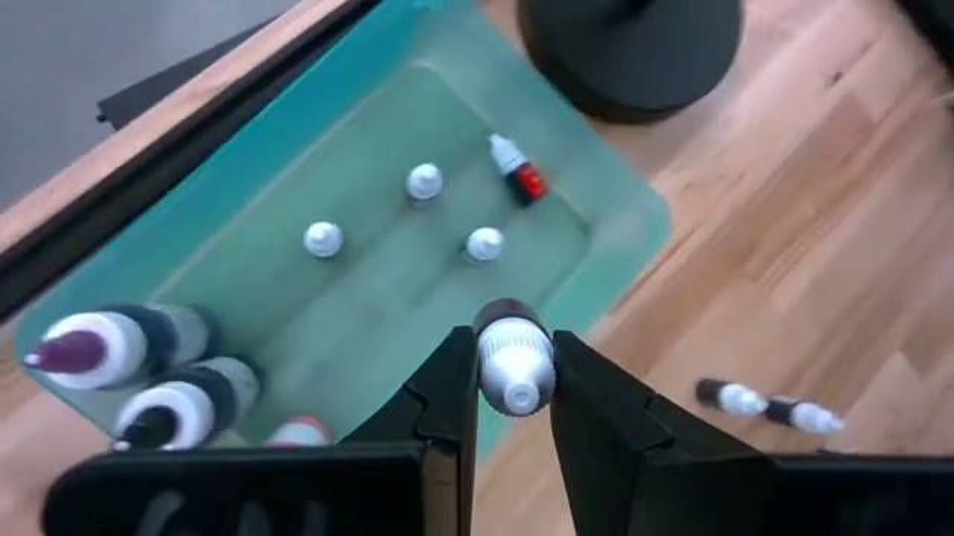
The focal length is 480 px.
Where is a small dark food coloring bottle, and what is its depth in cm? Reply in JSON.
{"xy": [206, 393], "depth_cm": 19.1}
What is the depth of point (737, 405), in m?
0.29
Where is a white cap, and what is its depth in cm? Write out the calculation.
Pixel: (322, 235)
Endpoints: (304, 239), (342, 239)
Apparent span = 342 - 304 = 38 px
True span: about 1.8 cm
Depth = focal length * true span / apparent span = 480 * 1.8 / 38 = 22.7 cm
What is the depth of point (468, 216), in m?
0.30
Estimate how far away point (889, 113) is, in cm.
37.2
